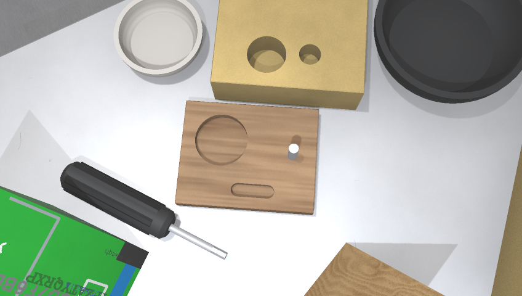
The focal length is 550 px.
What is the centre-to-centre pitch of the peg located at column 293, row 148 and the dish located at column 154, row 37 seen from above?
126 mm.

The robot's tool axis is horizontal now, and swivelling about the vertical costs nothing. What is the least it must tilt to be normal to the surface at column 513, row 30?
19 degrees.

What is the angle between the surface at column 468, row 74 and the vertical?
90 degrees.

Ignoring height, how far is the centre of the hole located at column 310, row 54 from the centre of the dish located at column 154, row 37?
106 mm.

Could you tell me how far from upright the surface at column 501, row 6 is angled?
22 degrees.

